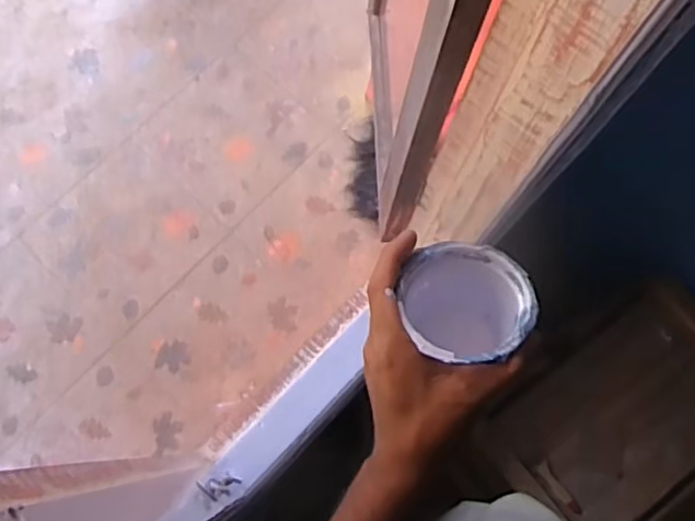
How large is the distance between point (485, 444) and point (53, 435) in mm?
1022

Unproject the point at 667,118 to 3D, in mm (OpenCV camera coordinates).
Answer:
(599, -267, 1252)

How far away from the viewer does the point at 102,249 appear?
168.7 centimetres

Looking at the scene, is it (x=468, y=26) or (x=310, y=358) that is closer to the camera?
(x=468, y=26)

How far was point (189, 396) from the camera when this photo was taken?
1.605m

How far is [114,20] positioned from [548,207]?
55.38 inches

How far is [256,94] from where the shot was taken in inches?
73.06

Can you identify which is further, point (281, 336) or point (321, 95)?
point (321, 95)

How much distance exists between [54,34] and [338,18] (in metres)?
0.853

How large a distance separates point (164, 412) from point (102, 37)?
112.1 centimetres

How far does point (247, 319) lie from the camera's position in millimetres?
1665

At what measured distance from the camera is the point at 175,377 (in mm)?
1619

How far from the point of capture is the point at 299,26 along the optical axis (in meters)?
1.922

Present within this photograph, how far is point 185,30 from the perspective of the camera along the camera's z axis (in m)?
1.907

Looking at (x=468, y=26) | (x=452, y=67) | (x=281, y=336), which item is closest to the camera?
(x=468, y=26)

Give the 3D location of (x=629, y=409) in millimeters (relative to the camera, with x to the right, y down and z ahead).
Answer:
(561, 298, 1322)

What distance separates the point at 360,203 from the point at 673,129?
30.76 inches

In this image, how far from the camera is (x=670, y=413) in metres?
1.327

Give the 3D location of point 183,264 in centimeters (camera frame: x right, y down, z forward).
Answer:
(-43.9, 1.0, 169.5)

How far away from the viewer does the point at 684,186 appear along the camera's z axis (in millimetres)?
1304

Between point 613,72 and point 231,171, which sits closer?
point 613,72

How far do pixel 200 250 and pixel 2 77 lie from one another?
0.801 metres

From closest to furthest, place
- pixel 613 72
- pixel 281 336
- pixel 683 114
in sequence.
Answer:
pixel 613 72 < pixel 683 114 < pixel 281 336
